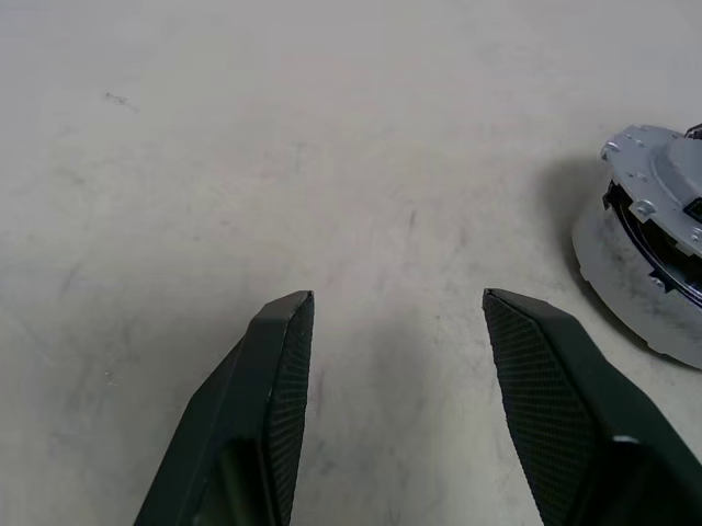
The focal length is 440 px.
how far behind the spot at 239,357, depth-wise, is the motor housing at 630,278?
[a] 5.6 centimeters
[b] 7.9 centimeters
[b]
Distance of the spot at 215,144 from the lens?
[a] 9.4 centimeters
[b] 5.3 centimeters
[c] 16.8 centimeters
[c]
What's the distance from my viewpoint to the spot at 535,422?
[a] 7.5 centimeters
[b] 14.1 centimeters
[a]
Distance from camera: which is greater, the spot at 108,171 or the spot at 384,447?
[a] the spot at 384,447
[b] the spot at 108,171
[b]
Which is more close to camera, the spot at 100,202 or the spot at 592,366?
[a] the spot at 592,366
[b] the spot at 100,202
[a]
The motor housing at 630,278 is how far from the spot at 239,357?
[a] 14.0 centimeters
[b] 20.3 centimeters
[a]
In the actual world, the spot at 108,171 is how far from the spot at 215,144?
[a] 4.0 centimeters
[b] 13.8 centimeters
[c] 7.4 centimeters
[a]
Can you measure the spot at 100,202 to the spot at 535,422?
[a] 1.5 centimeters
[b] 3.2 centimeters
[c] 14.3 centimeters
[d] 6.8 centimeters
[c]
